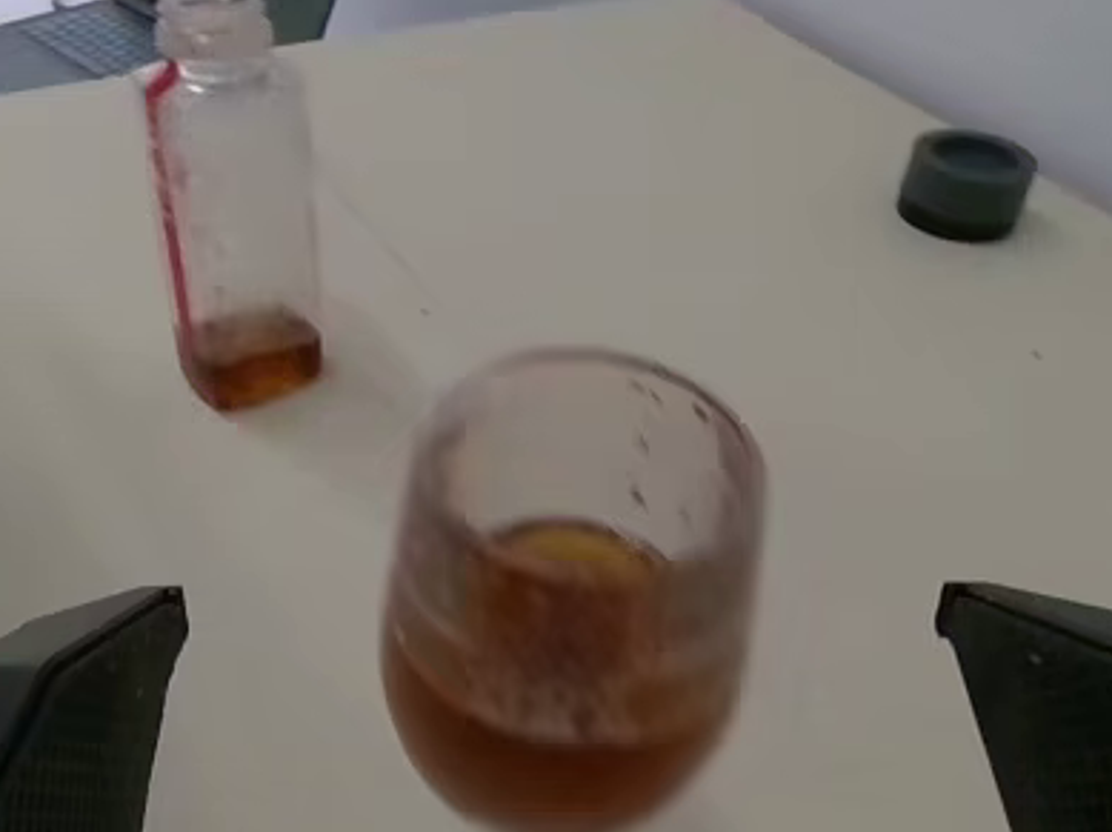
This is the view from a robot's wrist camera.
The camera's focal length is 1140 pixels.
The wider of the bottle and the drink in real life is the bottle.
If the drink were picked up and set down at the cap seen at x=964, y=187, it would have traveled across the image to the right.
from the camera's view, the bottle is, relative to the cap seen at x=964, y=187, on the left.
Vertical direction in the photo, the drink to the cap seen at x=964, y=187: up.
Vertical direction of the bottle from the drink in the frame: up
